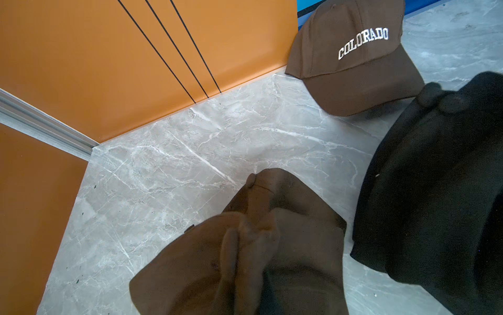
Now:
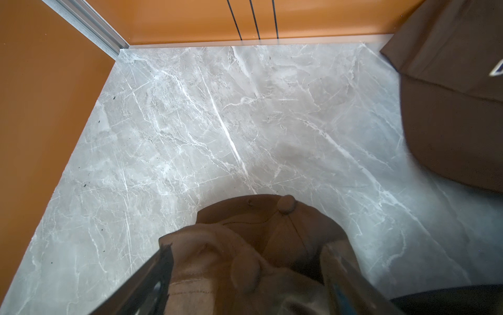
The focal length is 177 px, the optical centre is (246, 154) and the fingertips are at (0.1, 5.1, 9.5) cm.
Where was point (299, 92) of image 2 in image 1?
[248, 114]
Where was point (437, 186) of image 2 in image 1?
[352, 124]
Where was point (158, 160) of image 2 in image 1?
[154, 213]
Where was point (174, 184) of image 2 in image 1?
[175, 224]
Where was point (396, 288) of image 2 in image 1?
[361, 191]
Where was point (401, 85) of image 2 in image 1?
[305, 84]
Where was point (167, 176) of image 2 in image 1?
[166, 221]
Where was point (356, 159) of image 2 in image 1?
[301, 133]
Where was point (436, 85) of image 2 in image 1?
[320, 75]
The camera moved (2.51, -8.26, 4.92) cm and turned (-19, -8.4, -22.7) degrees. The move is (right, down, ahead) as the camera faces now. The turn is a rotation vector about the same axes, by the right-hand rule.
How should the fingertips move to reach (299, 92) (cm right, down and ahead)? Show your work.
Same point in image 1: (248, 114)
Lens distortion: small
Without the rotation = (248, 114) rotated by (19, 8.4, 22.7) degrees = (307, 55)
Disparity in y = 55 - 92 = -37 px
Pixels from centre = 55 - 154 = -99 px
Depth = (focal length · move down - pixels from centre · move ahead) / disparity = (177 · (-8.26) - (-99) · 4.92) / (-37) = (-1462.02 - (-487.08)) / (-37) = -974.94 / (-37) = 26.3 cm
Right of the camera ≈ 7.9 cm
Down from the camera ≈ -8.5 cm
Offset = (right, down, depth) - fingertips = (7.9, -8.5, 26.3) - (0.1, 5.1, 9.5) = (7.8, -13.6, 16.8) cm
If I closed now, would that point be between the fingertips? no
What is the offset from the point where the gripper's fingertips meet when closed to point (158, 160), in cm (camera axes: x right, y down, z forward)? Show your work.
Same point in image 1: (154, 213)
Lens distortion: small, but non-square pixels can throw off triangulation
Depth ≈ 30.1 cm
Right of the camera = (x - centre x) · depth / focal length = (158 - 246) · 30.1 / 177 = -15.0 cm
Down from the camera = (y - centre y) · depth / focal length = (160 - 154) · 30.1 / 177 = 1.0 cm
Offset = (right, down, depth) - fingertips = (-15.0, 1.0, 30.1) - (0.1, 5.1, 9.5) = (-15.1, -4.1, 20.6) cm
If I closed now, would that point be between the fingertips? no
